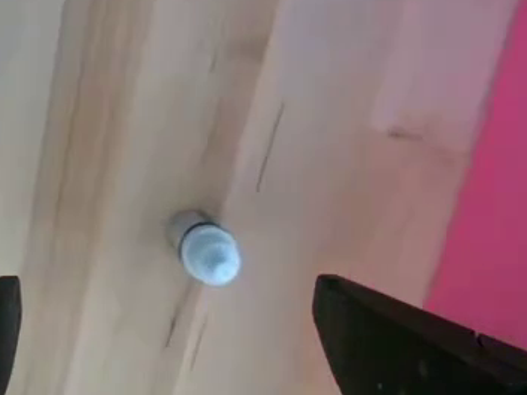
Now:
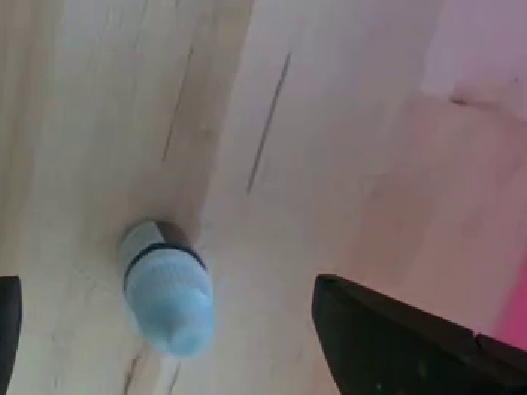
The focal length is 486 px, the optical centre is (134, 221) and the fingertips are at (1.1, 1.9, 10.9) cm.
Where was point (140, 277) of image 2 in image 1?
[192, 240]
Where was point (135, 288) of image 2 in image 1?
[188, 248]
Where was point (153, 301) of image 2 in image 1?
[201, 253]
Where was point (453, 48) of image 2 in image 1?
[391, 99]
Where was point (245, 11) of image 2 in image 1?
[255, 74]
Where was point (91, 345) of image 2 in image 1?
[148, 295]
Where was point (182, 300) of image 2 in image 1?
[220, 251]
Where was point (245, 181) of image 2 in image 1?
[254, 187]
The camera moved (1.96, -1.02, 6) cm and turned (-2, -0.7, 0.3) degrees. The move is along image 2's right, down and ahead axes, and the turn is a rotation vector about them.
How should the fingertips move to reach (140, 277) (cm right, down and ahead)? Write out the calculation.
Match in image 1: (192, 240)
Lens distortion: small
Without the rotation = (192, 240) rotated by (2, 0.7, -0.3) degrees = (198, 223)
Disparity in x = 198 - 140 = 58 px
Pixels from centre = 198 - 134 = 64 px
Depth = (focal length * move right - pixels from centre * move ahead) / disparity = (486 * 1.96 - 64 * 6) / 58 = (952.56 - 384) / 58 = 568.56 / 58 = 9.8 cm
Right of the camera = (x - centre x) * depth / focal length = (140 - 134) * 9.8 / 486 = 0.1 cm
Down from the camera = (y - centre y) * depth / focal length = (277 - 221) * 9.8 / 486 = 1.1 cm
Offset = (right, down, depth) - fingertips = (0.1, 1.1, 9.8) - (1.1, 1.9, 10.9) = (-1.0, -0.8, -1.1) cm
Is that point where the fingertips would close? maybe
